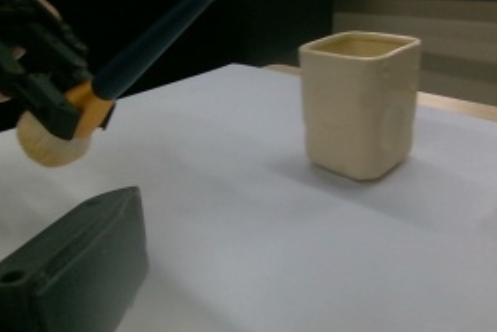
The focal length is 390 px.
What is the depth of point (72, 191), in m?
0.356
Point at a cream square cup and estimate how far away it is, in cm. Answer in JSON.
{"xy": [359, 65], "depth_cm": 28.2}
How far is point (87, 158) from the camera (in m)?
0.412
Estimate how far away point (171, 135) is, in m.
0.452
